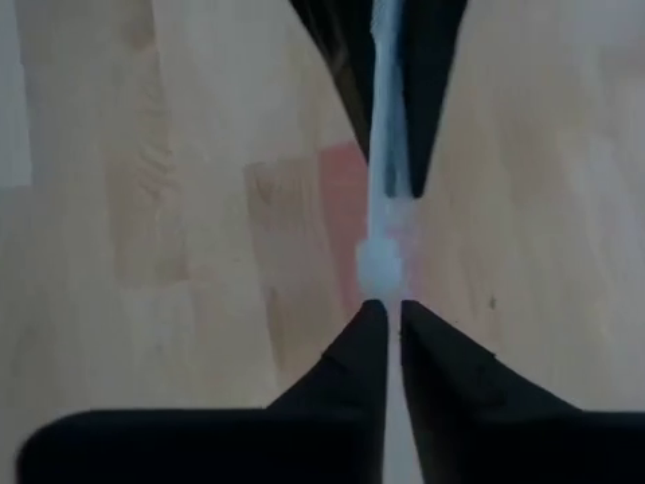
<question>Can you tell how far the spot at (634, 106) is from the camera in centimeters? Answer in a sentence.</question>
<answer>It's 29.7 cm away.</answer>
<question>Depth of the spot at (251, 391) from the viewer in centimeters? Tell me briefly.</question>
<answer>About 27.1 cm from the camera.</answer>
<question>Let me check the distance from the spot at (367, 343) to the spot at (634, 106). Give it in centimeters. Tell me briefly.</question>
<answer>Around 32.9 cm, point to point.</answer>
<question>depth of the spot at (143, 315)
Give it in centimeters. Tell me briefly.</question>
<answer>Looks like 27.6 cm.</answer>
